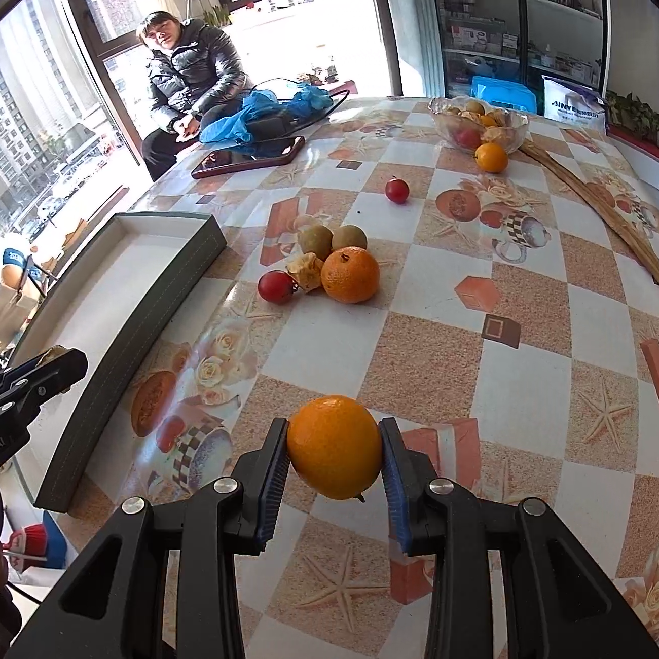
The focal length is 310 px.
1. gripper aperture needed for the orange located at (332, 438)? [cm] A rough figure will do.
Best guess: 3cm.
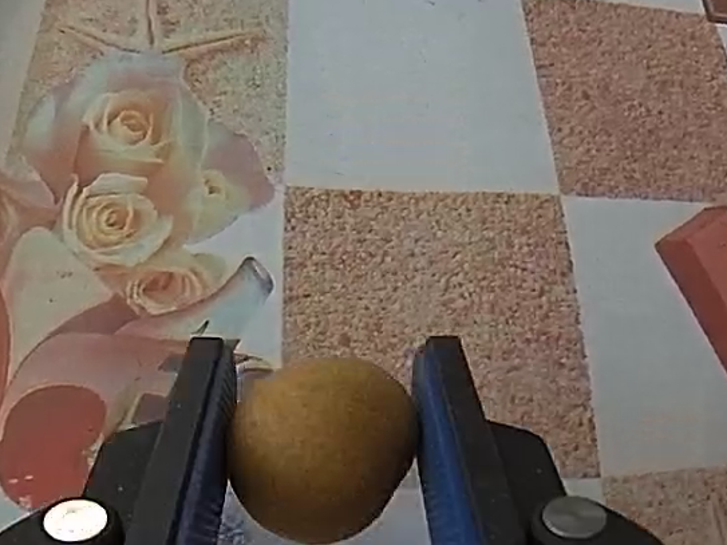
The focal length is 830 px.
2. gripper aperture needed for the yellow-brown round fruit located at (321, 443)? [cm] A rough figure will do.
Best guess: 2cm.
